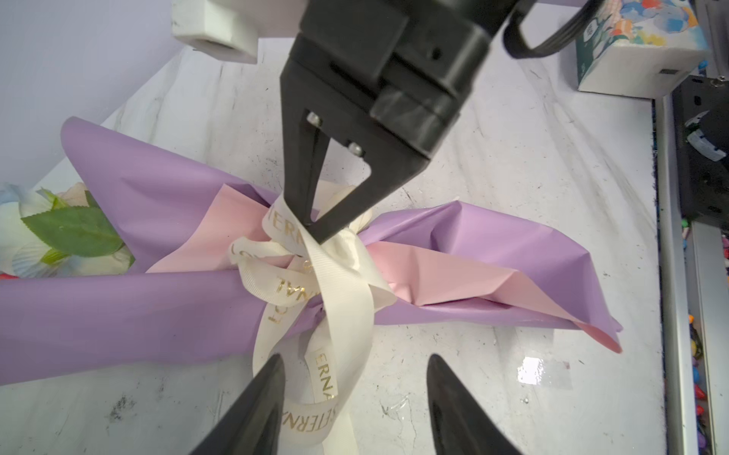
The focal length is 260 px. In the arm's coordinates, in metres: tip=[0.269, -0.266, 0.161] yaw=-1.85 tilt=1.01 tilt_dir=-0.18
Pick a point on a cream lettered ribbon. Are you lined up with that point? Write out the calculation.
Cream lettered ribbon: pixel (338, 275)
Spot straight below the gripper: (379, 380)
Error right in the image ≈ -0.009 m
Error up in the image ≈ 0.037 m
Image right, in the arm's axes = (cos(yaw), sin(yaw)) = (cos(-1.85), sin(-1.85)) = (-0.276, -0.961)
Image up, in the arm's axes = (-sin(yaw), cos(yaw)) = (0.961, -0.276)
Move = error right * image right + error up * image up = -0.009 * (-0.276, -0.961) + 0.037 * (0.961, -0.276) = (0.038, -0.002) m
Goal = tip + move = (0.269, -0.266) + (0.038, -0.002) = (0.307, -0.268) m
Length of the move = sqrt(0.038^2 + (-0.002)^2) = 0.038 m
Lined up (within 0.02 m)? 0.038 >= 0.02, so no
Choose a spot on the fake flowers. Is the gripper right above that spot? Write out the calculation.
Fake flowers: pixel (67, 232)
Spot straight below the gripper: (379, 380)
Error right in the image ≈ -0.254 m
Error up in the image ≈ 0.103 m
Image right, in the arm's axes = (cos(yaw), sin(yaw)) = (cos(-1.85), sin(-1.85)) = (-0.276, -0.961)
Image up, in the arm's axes = (-sin(yaw), cos(yaw)) = (0.961, -0.276)
Move = error right * image right + error up * image up = -0.254 * (-0.276, -0.961) + 0.103 * (0.961, -0.276) = (0.169, 0.216) m
Goal = tip + move = (0.269, -0.266) + (0.169, 0.216) = (0.438, -0.050) m
Length of the move = sqrt(0.169^2 + 0.216^2) = 0.274 m
Lined up (within 0.02 m)? 0.274 >= 0.02, so no
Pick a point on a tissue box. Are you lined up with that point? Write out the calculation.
Tissue box: pixel (631, 42)
Spot straight below the gripper: (379, 380)
Error right in the image ≈ 0.290 m
Error up in the image ≈ 0.292 m
Image right, in the arm's axes = (cos(yaw), sin(yaw)) = (cos(-1.85), sin(-1.85)) = (-0.276, -0.961)
Image up, in the arm's axes = (-sin(yaw), cos(yaw)) = (0.961, -0.276)
Move = error right * image right + error up * image up = 0.290 * (-0.276, -0.961) + 0.292 * (0.961, -0.276) = (0.201, -0.359) m
Goal = tip + move = (0.269, -0.266) + (0.201, -0.359) = (0.470, -0.625) m
Length of the move = sqrt(0.201^2 + (-0.359)^2) = 0.411 m
Lined up (within 0.02 m)? 0.411 >= 0.02, so no
